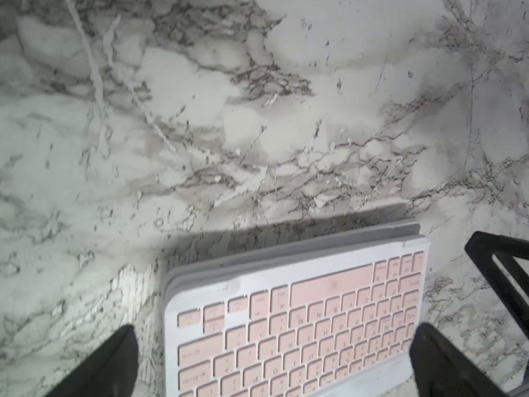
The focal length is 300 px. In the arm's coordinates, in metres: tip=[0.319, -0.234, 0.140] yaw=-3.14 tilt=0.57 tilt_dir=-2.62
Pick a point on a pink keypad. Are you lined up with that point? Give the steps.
Pink keypad: pixel (301, 338)
Going straight down, the gripper lands at: (178, 213)
Offset right in the picture: about 0.086 m
Offset up in the picture: about -0.106 m
Picture right, in the arm's axes = (cos(yaw), sin(yaw)) = (cos(-3.14), sin(-3.14)) = (-1.000, -0.002)
Picture up, in the arm's axes = (-sin(yaw), cos(yaw)) = (0.002, -1.000)
Move = offset right * picture right + offset up * picture up = 0.086 * (-1.000, -0.002) + (-0.106) * (0.002, -1.000) = (-0.086, 0.106) m
New position = tip + move = (0.319, -0.234) + (-0.086, 0.106) = (0.233, -0.128) m
Length of the move = sqrt((-0.086)^2 + 0.106^2) = 0.136 m
Lined up (within 0.02 m)? 0.136 >= 0.02, so no
